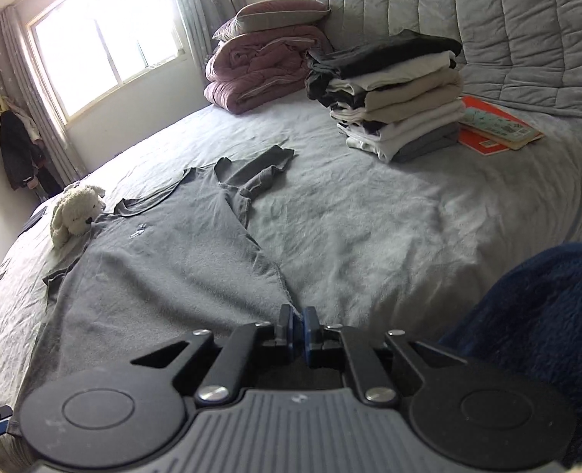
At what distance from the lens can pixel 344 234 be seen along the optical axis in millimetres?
316

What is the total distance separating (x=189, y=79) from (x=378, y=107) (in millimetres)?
2556

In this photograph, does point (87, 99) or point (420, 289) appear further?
point (87, 99)

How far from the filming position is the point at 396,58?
32.9 centimetres

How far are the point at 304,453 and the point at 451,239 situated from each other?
269mm

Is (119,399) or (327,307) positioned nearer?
(119,399)

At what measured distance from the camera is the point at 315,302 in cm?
25.8

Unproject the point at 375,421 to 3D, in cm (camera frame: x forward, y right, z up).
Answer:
(4.8, 1.7, -3.8)

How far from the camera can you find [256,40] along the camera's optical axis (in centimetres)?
96.9

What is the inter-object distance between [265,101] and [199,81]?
1.71m

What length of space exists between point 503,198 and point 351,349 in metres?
0.31

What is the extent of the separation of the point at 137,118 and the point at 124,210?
223.9 centimetres

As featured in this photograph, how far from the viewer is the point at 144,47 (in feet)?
6.83

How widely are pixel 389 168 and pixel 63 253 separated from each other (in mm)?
804

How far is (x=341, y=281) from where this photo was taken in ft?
0.87

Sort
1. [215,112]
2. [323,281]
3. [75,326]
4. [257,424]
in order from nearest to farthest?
1. [257,424]
2. [323,281]
3. [75,326]
4. [215,112]

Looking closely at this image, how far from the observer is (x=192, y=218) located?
1.496 ft

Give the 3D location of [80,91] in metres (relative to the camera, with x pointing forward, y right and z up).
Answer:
(1.992, -2.105, 1.463)

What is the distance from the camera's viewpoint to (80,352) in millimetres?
287

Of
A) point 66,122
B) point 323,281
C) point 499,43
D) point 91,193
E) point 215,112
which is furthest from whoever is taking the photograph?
point 66,122

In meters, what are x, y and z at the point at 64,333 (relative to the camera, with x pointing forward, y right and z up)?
(0.330, -0.364, -0.152)

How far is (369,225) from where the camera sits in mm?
315

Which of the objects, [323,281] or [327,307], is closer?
[327,307]
